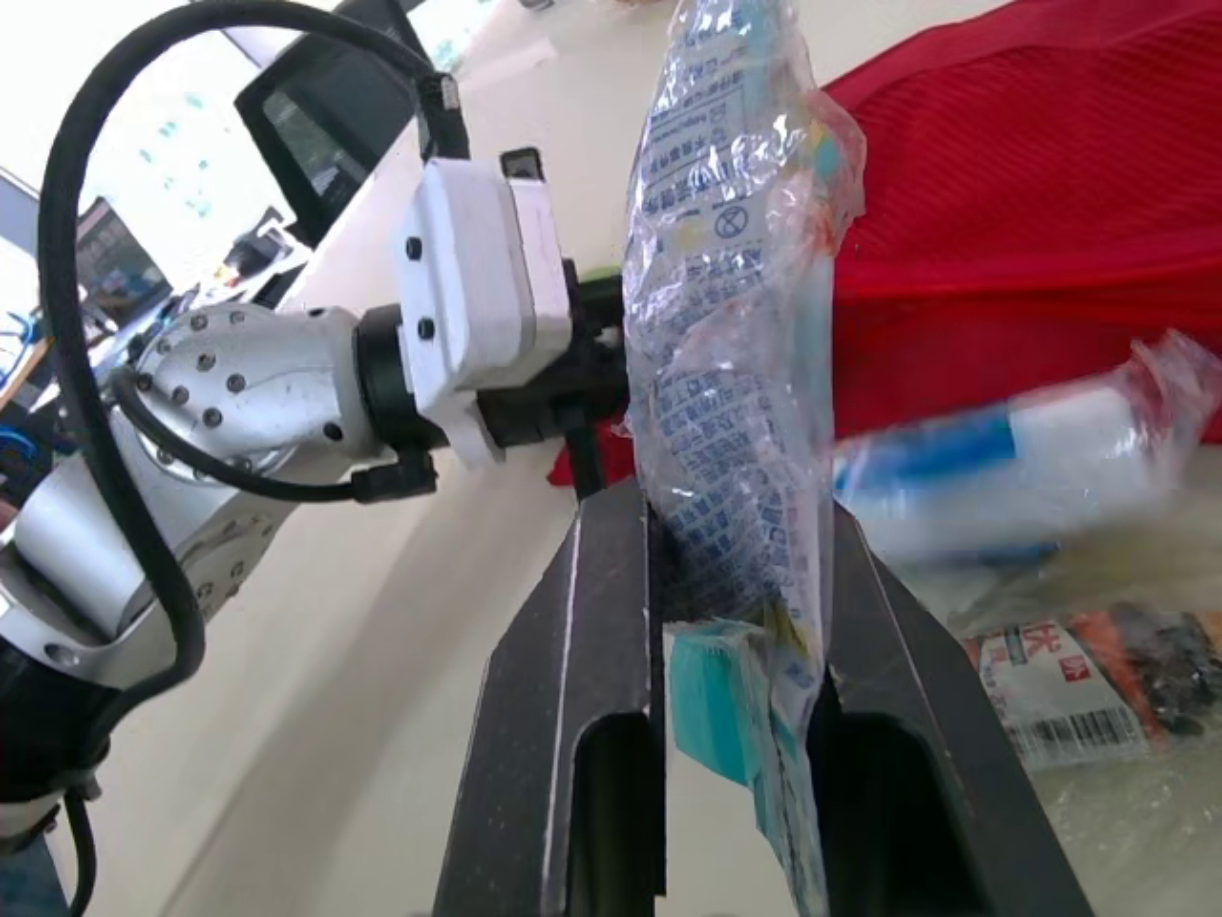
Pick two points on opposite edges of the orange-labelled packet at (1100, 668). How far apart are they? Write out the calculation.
Actual size ~ 2.5 cm
Opposite edges: (1088, 613), (1120, 757)
Size in pixels = sqrt((1120 - 1088)**2 + (757 - 613)**2) = 148 px
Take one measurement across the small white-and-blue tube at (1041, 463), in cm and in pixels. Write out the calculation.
Actual size ~ 3.5 cm
Opposite edges: (1018, 395), (1066, 536)
Size in pixels = sqrt((1066 - 1018)**2 + (536 - 395)**2) = 149 px
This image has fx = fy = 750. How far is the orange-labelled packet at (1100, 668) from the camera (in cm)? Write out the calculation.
Depth = focal length * actual size / size in pixels = 750 * 2.5 / 148 = 12.7 cm
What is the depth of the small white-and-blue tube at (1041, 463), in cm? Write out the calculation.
Depth = focal length * actual size / size in pixels = 750 * 3.5 / 149 = 17.6 cm
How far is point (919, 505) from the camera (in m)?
0.18
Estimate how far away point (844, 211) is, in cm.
8.6
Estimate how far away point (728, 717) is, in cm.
7.7
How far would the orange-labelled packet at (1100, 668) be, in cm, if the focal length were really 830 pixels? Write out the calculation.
Depth = focal length * actual size / size in pixels = 830 * 2.5 / 148 = 14.0 cm
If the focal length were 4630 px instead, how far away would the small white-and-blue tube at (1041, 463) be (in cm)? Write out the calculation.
Depth = focal length * actual size / size in pixels = 4630 * 3.5 / 149 = 108.8 cm
